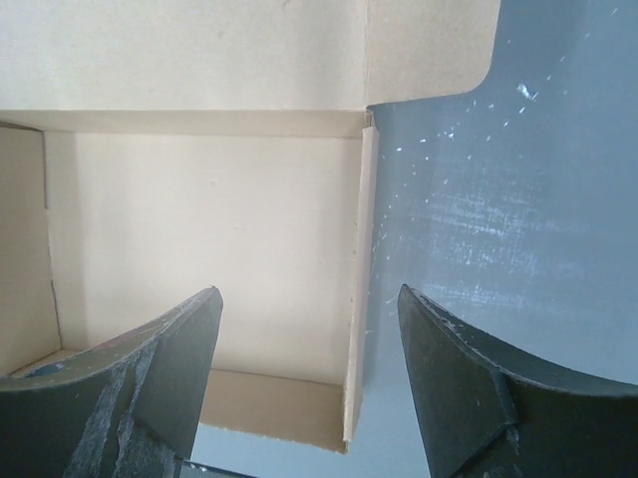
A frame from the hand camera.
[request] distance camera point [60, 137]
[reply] Roughly 29.3cm
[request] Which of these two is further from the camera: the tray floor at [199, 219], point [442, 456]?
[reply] The tray floor at [199, 219]
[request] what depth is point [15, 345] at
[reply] Roughly 28.6cm
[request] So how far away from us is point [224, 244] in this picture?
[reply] Roughly 28.5cm
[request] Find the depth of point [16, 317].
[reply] Roughly 28.6cm
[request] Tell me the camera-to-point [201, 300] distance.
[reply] Roughly 12.7cm
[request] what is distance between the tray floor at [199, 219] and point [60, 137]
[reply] Roughly 12.6cm
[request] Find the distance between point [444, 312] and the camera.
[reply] Roughly 11.9cm
